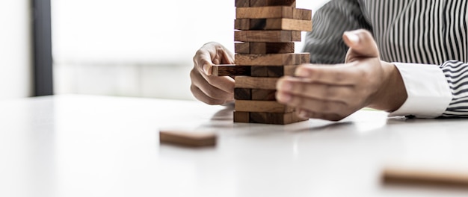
farther from camera: the spot at pixel (386, 41) or the spot at pixel (428, 97)? Answer in a sentence.
The spot at pixel (386, 41), it's more distant.
What distance is the shirt cuff from the camera at? Answer in a sentence.
It's 1.2 meters away.
Where along the depth axis is the spot at pixel (345, 92), counting from the camera? Tell me briefly.
Looks like 1.1 meters.
Work out how far the spot at pixel (274, 23) is from the shirt cuff @ (423, 90). Tell me briefly.
Around 0.2 meters.
Compute the depth of the spot at pixel (274, 23) in camera coordinates. Answer in a sentence.
I'd say 1.2 meters.
